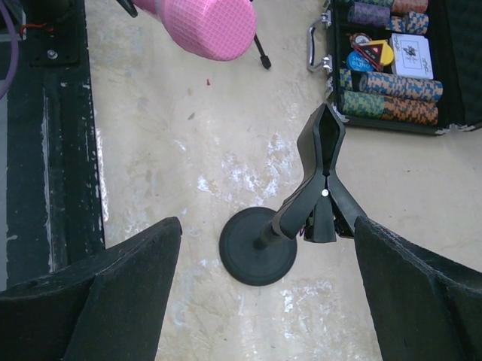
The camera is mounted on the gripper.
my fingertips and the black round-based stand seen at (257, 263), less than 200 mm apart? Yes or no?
no
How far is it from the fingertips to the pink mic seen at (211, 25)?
I estimate 4.4 in.
